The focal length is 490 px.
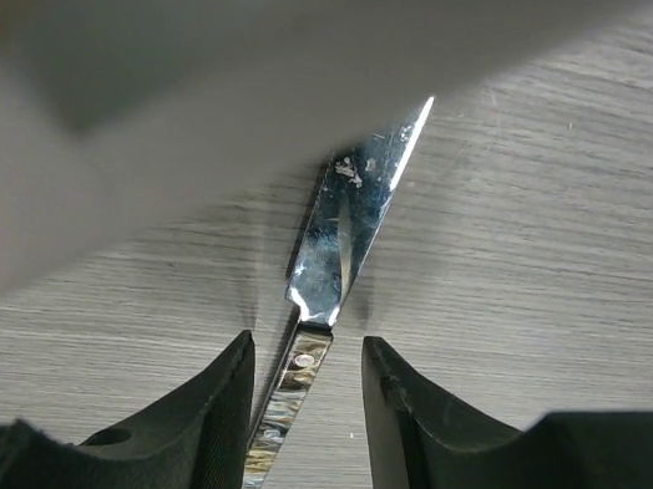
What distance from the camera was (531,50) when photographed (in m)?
0.10

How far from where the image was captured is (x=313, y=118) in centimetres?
10.6

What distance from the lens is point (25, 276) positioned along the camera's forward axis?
0.13 meters

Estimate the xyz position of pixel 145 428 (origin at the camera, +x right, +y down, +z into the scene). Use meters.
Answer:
(-0.026, 0.027, 0.069)

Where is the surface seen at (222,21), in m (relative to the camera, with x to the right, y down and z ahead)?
(-0.019, -0.041, 0.092)

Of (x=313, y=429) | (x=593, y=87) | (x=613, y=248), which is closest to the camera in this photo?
(x=593, y=87)

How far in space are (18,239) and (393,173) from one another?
0.10m

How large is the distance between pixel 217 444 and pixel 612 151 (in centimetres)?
10.9

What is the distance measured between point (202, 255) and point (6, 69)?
5.9 cm

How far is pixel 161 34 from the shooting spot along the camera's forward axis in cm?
9.3

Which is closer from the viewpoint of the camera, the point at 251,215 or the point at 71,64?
the point at 71,64

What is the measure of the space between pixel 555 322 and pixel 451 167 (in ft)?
0.25

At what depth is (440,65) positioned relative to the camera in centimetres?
10.0

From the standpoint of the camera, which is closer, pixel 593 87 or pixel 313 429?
pixel 593 87

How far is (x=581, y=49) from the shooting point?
100 mm

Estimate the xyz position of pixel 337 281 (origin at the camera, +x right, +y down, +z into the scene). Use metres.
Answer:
(0.003, 0.011, 0.137)

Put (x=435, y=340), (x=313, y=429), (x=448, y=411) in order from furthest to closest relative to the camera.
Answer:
(x=313, y=429), (x=435, y=340), (x=448, y=411)

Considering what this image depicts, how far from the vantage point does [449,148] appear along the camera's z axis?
0.372 ft

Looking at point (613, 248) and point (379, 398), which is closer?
point (379, 398)

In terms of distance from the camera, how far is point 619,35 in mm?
98

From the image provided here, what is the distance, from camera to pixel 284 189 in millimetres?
118

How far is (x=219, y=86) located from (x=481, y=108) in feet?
0.18
